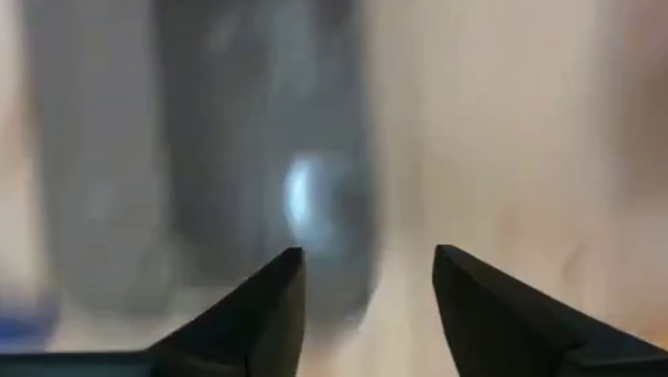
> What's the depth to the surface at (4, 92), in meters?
Looks like 0.273 meters.
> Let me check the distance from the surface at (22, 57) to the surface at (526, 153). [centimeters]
It's about 30.0 centimeters.
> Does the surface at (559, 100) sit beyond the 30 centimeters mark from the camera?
no
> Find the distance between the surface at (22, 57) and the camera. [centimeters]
Roughly 26.8 centimeters from the viewpoint.
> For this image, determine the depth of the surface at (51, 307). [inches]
It's 10.9 inches away.
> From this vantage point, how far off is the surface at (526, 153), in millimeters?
Roughly 207 millimeters from the viewpoint.
